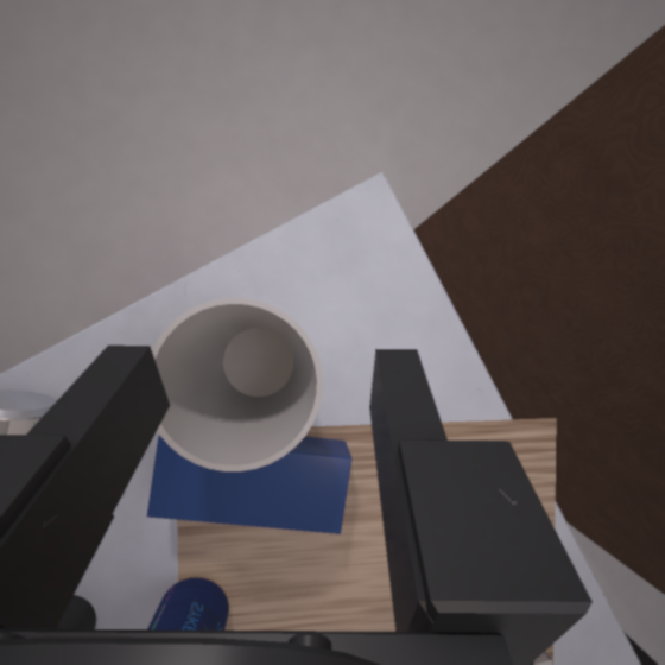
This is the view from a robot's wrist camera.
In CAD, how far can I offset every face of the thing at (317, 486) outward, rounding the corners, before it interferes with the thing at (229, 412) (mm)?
19

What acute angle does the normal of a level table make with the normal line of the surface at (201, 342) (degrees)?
83

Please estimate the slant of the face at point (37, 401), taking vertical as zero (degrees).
0

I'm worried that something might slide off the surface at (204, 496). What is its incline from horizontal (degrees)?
0

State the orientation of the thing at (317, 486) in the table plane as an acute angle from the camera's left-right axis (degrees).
9

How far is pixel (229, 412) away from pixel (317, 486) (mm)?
81

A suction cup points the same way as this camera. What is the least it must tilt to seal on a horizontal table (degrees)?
6

